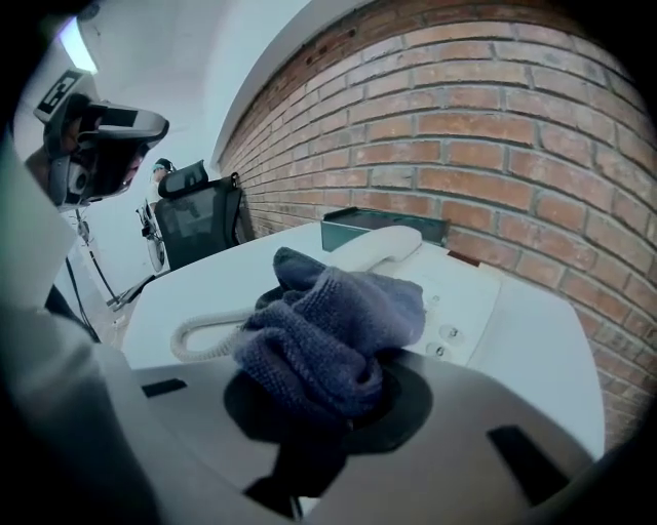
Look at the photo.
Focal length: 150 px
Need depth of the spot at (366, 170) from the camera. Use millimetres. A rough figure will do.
Approximately 370 mm
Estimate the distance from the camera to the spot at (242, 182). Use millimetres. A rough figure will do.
Approximately 1153 mm
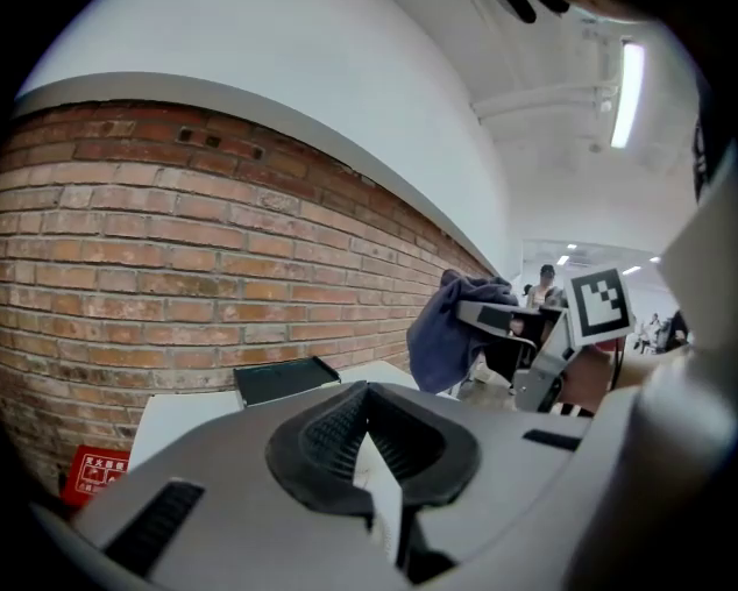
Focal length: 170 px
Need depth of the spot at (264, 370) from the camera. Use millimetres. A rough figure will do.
Approximately 398 mm
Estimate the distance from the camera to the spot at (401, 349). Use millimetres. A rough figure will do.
Approximately 838 mm
